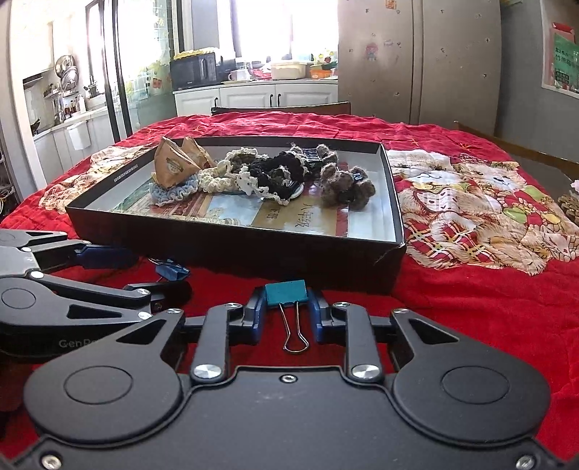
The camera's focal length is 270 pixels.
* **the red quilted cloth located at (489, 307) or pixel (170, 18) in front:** the red quilted cloth located at (489, 307)
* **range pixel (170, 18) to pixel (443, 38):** 220 centimeters
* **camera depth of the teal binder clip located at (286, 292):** 15 centimeters
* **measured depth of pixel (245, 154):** 30 centimeters
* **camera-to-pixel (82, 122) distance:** 209 centimeters
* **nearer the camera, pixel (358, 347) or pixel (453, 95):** pixel (358, 347)
